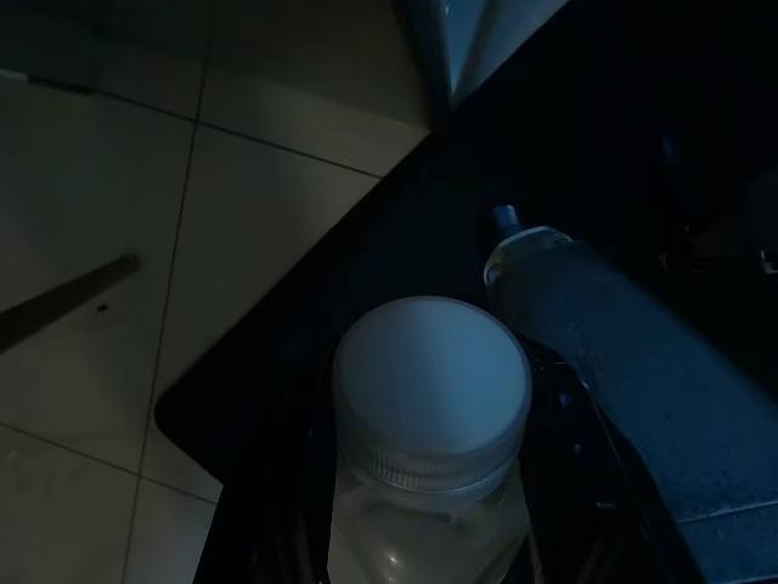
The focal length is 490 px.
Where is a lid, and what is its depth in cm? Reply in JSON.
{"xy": [430, 374], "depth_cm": 8.1}
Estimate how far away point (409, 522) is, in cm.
9.6
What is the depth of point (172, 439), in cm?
76.8
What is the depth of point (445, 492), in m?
0.08
